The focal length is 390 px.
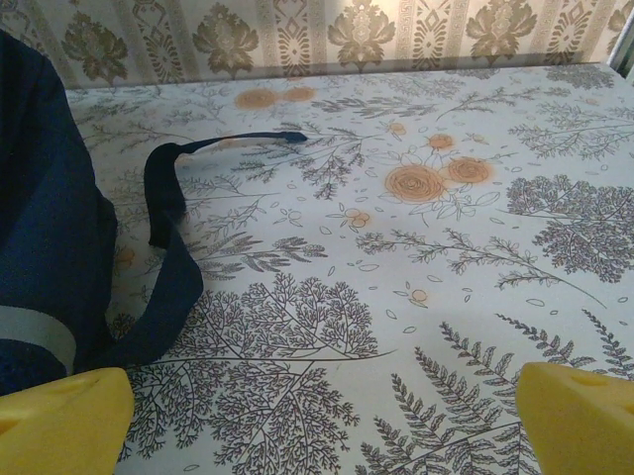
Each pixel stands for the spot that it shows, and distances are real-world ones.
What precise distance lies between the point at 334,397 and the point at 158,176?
0.20 meters

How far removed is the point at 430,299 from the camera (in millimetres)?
203

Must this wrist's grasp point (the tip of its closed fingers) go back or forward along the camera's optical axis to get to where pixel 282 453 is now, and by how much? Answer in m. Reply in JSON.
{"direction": "forward", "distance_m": 0.063}

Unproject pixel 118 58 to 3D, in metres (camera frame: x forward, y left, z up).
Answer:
(0.416, 0.219, 0.194)

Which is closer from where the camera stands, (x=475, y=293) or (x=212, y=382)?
(x=212, y=382)

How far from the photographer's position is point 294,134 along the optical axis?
0.31 m

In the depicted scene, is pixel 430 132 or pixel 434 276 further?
pixel 430 132

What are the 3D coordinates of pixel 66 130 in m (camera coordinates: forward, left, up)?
(0.170, 0.113, 0.048)

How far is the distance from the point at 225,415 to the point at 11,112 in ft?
0.50

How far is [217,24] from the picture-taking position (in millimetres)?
390

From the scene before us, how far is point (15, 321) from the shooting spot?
0.12 meters

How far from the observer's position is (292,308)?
20.4cm

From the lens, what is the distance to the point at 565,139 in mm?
293

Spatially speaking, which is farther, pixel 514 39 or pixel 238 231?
pixel 514 39

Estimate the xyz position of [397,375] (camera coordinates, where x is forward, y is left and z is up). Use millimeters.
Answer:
(176, -36, -63)

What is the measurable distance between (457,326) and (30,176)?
0.20 meters

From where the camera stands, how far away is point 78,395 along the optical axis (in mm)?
76

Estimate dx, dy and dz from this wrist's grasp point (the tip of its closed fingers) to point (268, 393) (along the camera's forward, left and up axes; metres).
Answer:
(0.081, 0.024, -0.035)

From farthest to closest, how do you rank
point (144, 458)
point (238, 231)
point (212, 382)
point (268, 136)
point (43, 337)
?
1. point (268, 136)
2. point (238, 231)
3. point (212, 382)
4. point (144, 458)
5. point (43, 337)

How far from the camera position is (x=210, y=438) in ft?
0.53

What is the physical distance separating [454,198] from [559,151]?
0.327 ft

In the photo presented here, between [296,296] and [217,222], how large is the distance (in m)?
0.08

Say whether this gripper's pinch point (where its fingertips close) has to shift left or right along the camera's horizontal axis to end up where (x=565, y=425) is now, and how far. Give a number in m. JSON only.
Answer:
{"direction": "right", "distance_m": 0.048}

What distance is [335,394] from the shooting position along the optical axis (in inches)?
6.77

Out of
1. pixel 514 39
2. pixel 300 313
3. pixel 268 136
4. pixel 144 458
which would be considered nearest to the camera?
pixel 144 458

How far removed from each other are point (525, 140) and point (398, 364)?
214 millimetres

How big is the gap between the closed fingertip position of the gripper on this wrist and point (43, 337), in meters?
0.10
